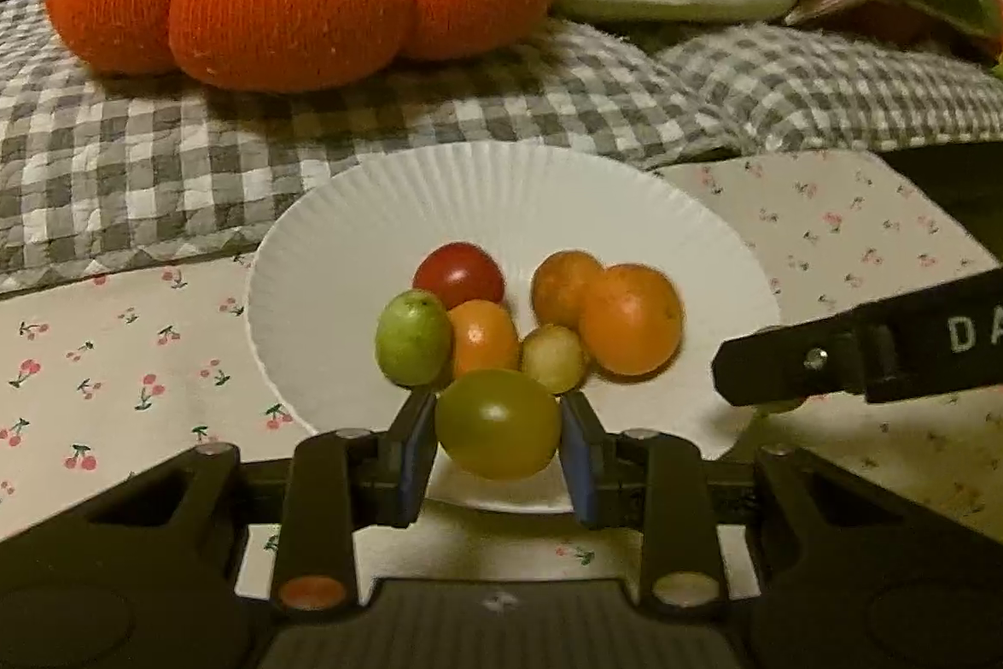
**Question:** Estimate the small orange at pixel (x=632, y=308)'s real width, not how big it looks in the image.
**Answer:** 3.8 cm

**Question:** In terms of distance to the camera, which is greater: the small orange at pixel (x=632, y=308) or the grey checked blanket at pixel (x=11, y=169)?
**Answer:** the grey checked blanket

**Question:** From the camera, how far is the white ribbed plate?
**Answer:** 27.5 cm

